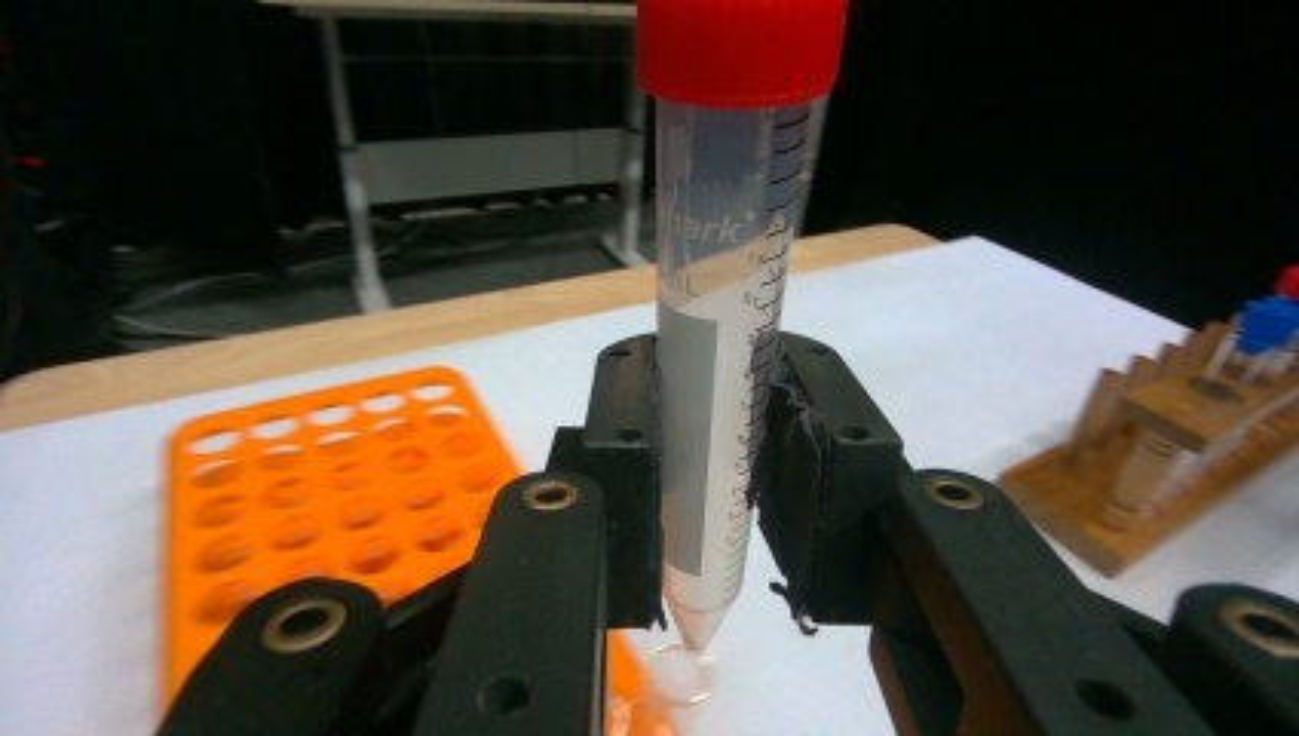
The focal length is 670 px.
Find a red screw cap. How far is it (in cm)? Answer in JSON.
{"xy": [727, 53], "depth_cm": 5.7}
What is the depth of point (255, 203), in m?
1.475
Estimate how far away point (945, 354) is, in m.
0.482
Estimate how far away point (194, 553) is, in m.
0.228
